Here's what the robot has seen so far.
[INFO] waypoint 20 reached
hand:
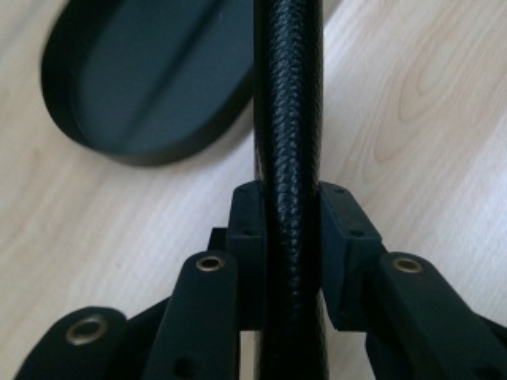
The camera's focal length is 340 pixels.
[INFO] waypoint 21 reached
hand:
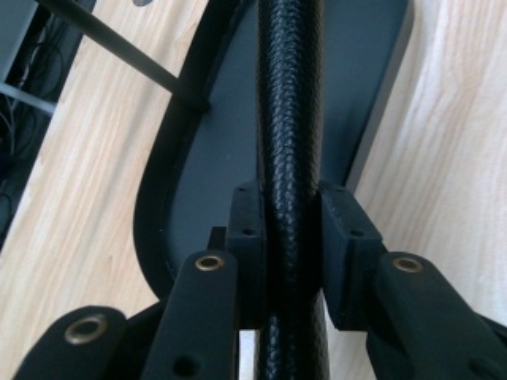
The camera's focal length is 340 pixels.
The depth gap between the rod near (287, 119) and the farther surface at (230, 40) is 191mm.
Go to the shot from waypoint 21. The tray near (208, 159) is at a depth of 278mm.
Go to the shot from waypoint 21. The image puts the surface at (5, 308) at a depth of 369mm.
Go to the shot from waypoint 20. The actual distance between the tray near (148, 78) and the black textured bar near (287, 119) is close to 195mm.
